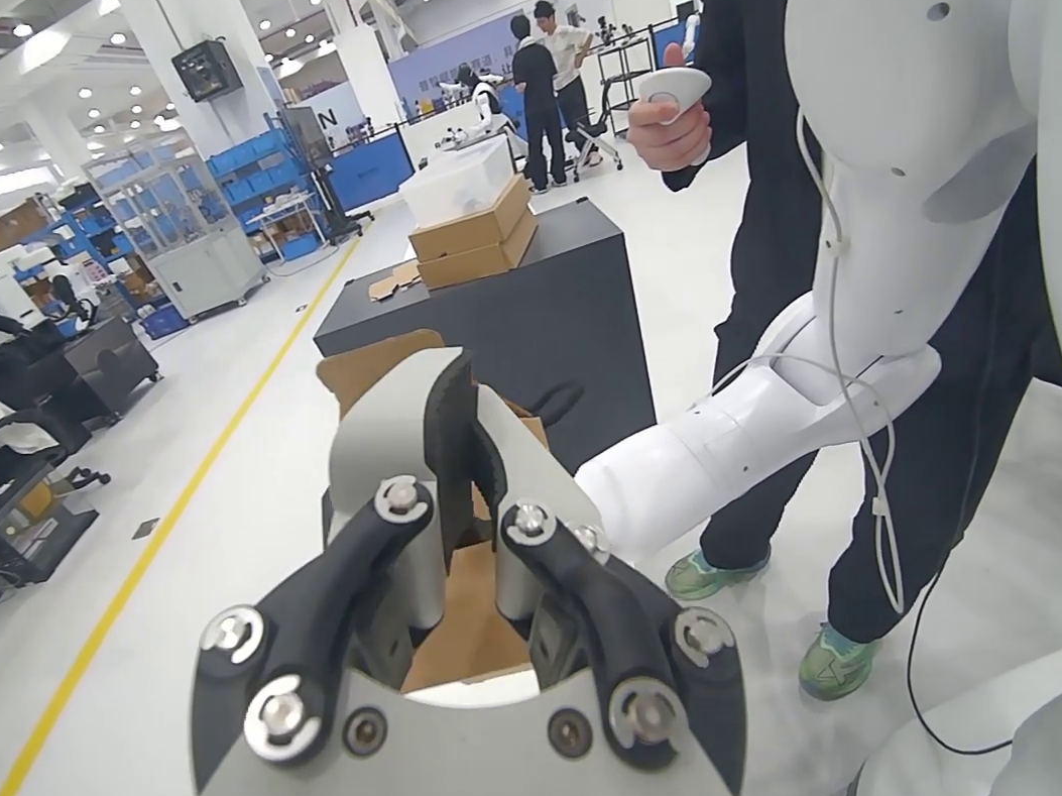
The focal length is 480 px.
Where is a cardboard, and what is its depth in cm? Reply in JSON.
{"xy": [500, 256], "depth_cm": 101.0}
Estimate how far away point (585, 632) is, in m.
0.07
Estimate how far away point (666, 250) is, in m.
2.90
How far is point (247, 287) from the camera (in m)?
5.30
